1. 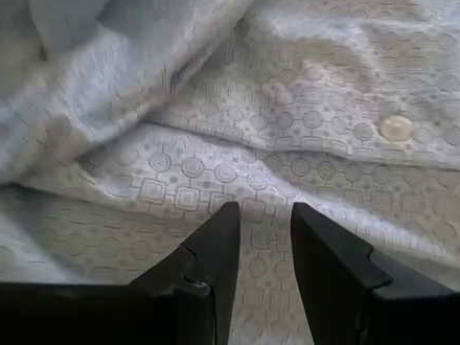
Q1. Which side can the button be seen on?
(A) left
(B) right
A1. B

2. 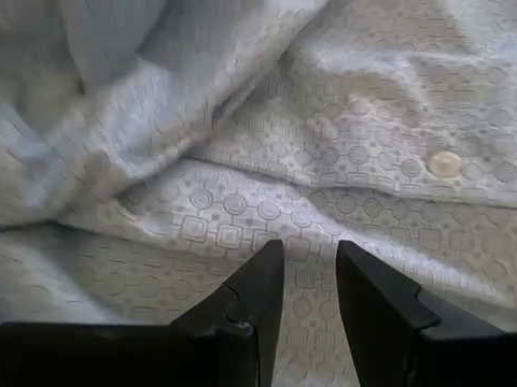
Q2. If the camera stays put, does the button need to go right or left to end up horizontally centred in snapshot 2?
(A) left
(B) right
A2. A

